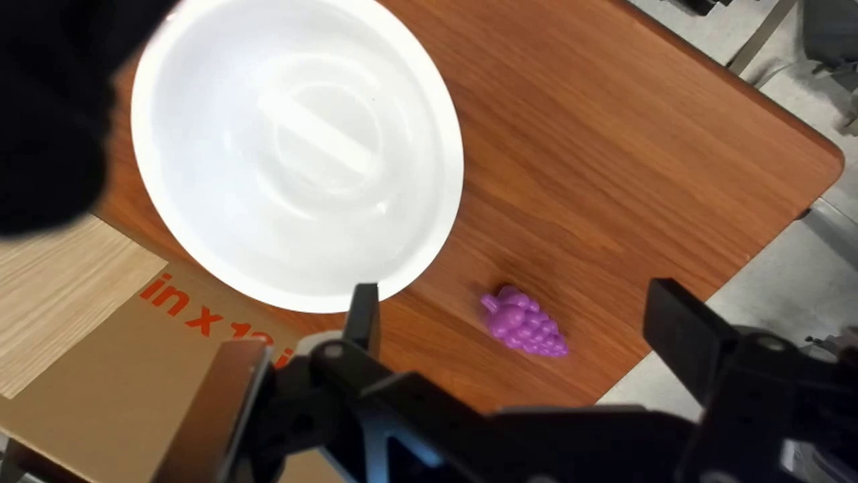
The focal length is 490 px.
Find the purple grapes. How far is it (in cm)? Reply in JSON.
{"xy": [524, 325], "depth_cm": 36.5}
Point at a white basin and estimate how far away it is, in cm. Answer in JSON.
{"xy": [301, 162], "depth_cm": 36.9}
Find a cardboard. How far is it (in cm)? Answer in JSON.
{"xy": [147, 376], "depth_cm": 36.6}
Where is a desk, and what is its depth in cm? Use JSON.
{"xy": [603, 181], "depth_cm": 33.9}
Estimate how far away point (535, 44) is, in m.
0.312
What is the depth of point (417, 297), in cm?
40.3
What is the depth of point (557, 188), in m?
0.347
